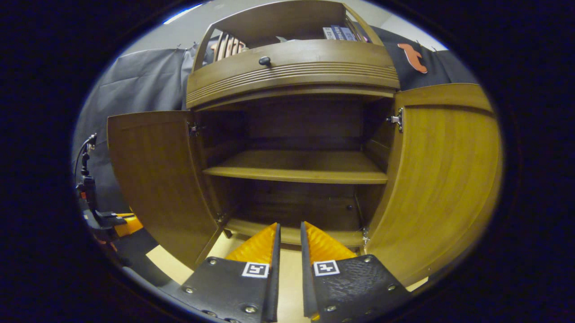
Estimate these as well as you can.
<question>How far is the point at (285, 78) from where the picture was taken in centimetres? Digits only.</question>
<answer>26.5</answer>
<question>From where this photo was taken, how far away is the point at (261, 201) in centimetres? Digits only.</question>
<answer>74.9</answer>
<question>Please identify which of the point at (260, 239) and the point at (201, 196) is nearest the camera.</question>
<answer>point at (260, 239)</answer>
<question>Please determine how far apart the point at (285, 78) and the point at (261, 201) are. Measure in centimetres. Digits only.</question>
<answer>67.0</answer>
<question>How far does the point at (214, 68) lie from the point of view of this shot in centimetres? Digits only.</question>
<answer>28.6</answer>
